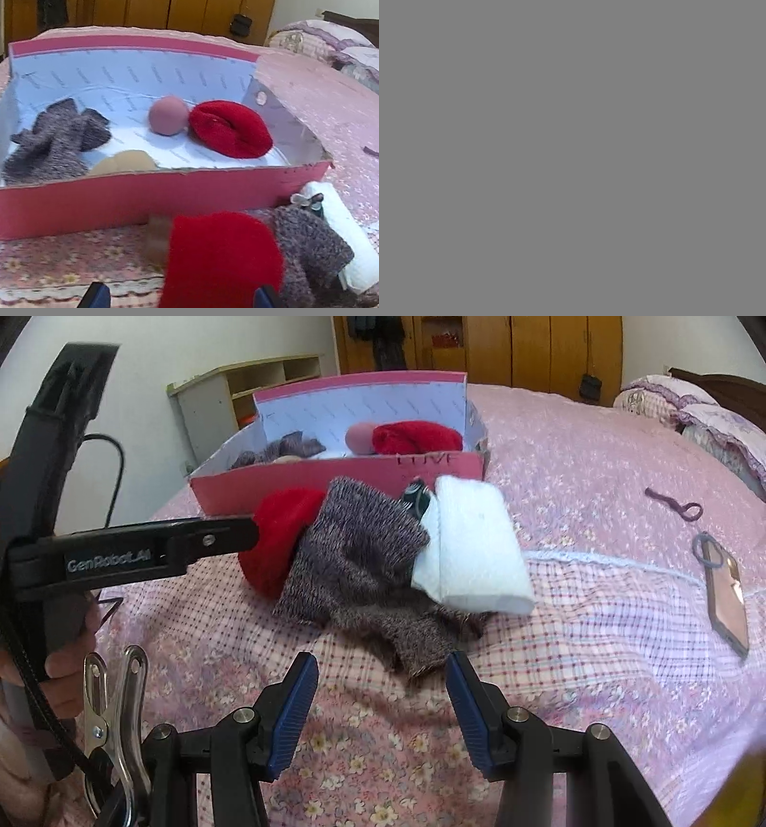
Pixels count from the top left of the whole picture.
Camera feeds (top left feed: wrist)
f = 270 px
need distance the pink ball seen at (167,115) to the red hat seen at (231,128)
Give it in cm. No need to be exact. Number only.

6

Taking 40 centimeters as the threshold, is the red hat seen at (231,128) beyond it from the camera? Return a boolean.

false

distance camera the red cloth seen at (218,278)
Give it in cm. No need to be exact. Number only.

12

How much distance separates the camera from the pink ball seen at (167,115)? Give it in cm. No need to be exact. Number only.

25

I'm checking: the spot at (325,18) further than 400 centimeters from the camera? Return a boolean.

false

